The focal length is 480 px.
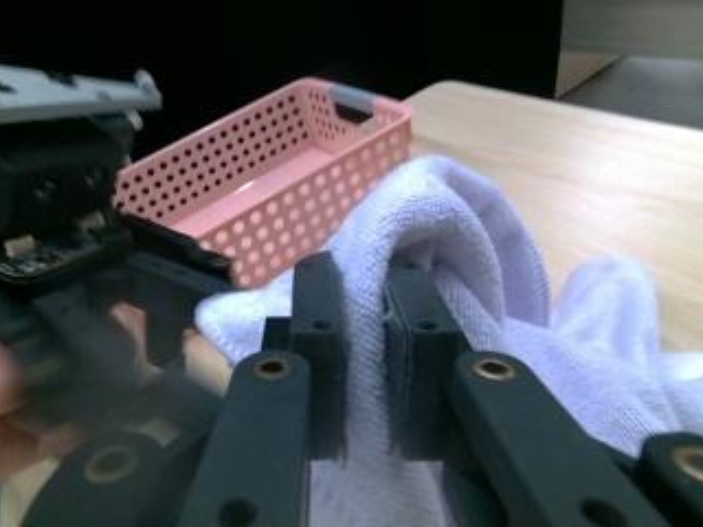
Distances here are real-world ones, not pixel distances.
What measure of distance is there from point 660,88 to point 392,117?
5.247 ft

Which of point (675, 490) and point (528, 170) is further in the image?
point (528, 170)

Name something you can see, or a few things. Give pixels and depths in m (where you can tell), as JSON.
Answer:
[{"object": "basket", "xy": [288, 187], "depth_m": 0.369}, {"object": "towel", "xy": [475, 231]}]

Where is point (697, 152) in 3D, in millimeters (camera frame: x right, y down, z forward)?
(273, -88, 399)

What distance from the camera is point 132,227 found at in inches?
7.32

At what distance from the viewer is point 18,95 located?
0.437 feet

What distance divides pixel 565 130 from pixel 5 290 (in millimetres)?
475

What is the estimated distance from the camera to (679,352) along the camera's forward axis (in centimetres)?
25.7

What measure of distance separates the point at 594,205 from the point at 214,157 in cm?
37.9

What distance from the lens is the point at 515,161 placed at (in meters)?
0.46

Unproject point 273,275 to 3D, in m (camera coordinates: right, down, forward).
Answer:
(-0.067, 0.010, 0.401)

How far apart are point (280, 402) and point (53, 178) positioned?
0.13m

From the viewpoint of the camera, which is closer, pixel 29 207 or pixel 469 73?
pixel 29 207

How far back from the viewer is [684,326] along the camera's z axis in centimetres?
28.5

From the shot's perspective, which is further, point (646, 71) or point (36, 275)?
point (646, 71)

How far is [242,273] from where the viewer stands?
38.2 cm

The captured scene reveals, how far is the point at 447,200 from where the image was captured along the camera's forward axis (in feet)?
0.41

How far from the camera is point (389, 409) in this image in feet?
0.29
